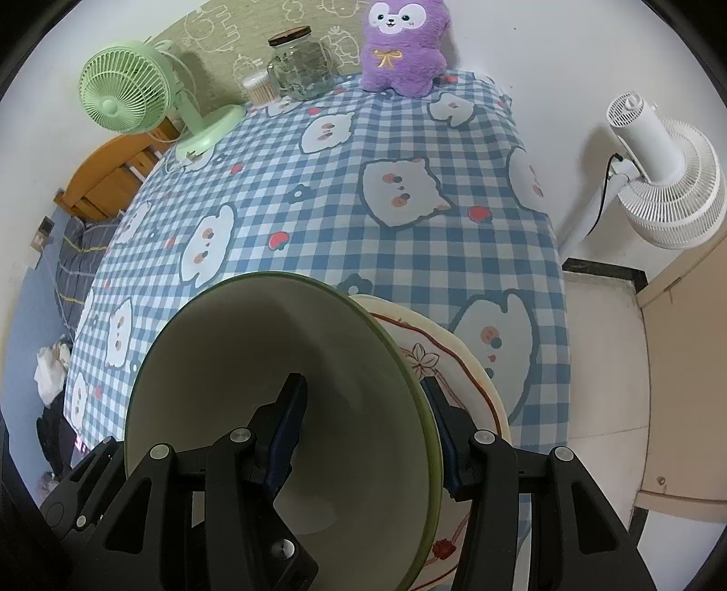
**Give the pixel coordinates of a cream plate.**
<459, 359>

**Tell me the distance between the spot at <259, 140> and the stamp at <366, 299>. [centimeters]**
I can't spot any stamp.

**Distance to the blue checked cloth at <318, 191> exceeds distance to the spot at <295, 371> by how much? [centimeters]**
15.9cm

